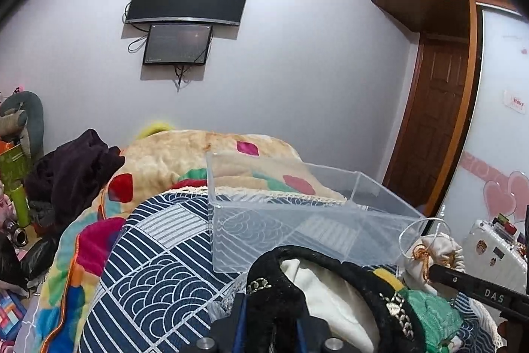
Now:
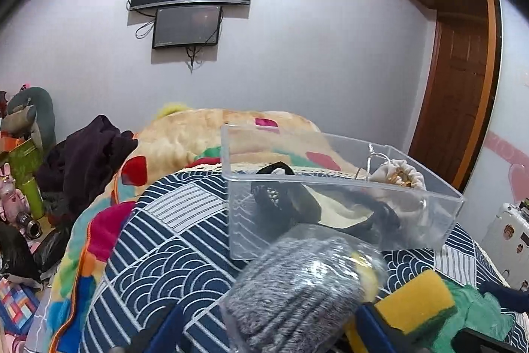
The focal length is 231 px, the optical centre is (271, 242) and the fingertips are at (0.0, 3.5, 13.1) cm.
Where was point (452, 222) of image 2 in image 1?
[414, 240]
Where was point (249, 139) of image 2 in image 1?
[230, 162]
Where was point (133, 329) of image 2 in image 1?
[132, 329]
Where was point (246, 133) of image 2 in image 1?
[228, 157]
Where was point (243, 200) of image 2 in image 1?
[225, 222]
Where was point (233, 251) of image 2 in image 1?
[215, 265]
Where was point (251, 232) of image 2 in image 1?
[232, 250]
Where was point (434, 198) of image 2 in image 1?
[397, 219]
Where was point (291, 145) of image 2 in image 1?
[269, 168]
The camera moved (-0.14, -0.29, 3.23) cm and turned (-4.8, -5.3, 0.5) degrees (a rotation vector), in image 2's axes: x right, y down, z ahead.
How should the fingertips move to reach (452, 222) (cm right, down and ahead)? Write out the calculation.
Match in image 1: (414, 240)
Lens distortion: too large to triangulate
Depth ≈ 20.4 cm
Right of the camera ≈ 20.8 cm
Down from the camera ≈ -2.3 cm
From the fingertips = (right, down, depth) − fingertips = (20.8, -2.3, 20.4) − (0.0, 3.5, 13.1) = (20.8, -5.8, 7.3) cm
If I closed now, would that point be between the fingertips? no
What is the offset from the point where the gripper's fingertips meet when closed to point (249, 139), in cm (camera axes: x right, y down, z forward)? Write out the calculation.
Match in image 1: (230, 162)
Lens distortion: small
Without the rotation = (230, 162) rotated by (4.8, 5.3, -0.5) degrees = (250, 141)
Disparity in y = 141 − 139 = 2 px, too small to triangulate
Depth ≈ 27.1 cm
Right of the camera ≈ -2.8 cm
Down from the camera ≈ -13.0 cm
From the fingertips = (right, down, depth) − fingertips = (-2.8, -13.0, 27.1) − (0.0, 3.5, 13.1) = (-2.8, -16.5, 14.0) cm
If I closed now, would that point be between the fingertips? no
